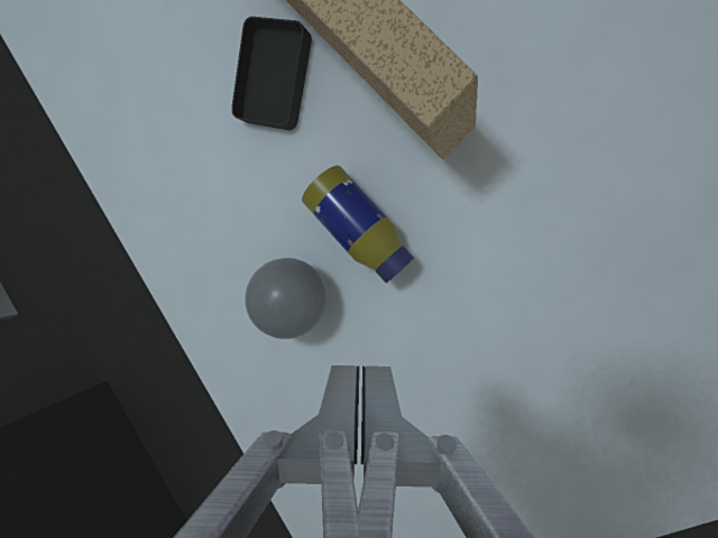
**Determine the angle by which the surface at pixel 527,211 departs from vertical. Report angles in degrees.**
90

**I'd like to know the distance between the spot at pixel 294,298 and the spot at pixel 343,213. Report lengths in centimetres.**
7.3

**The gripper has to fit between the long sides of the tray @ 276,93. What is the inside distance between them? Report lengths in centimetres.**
5.2

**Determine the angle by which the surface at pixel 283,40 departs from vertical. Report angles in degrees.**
90

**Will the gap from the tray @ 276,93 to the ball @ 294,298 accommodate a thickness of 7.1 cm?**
yes

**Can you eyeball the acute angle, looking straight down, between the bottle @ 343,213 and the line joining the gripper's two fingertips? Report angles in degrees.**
45

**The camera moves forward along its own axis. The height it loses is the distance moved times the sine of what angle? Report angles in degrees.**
73

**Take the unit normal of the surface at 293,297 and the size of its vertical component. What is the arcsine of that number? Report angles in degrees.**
53

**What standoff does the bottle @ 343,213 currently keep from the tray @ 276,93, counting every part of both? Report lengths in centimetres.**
5.9

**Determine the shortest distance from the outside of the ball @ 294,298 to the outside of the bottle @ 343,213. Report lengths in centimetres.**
2.9

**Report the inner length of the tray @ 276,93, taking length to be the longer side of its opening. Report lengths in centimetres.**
7.8

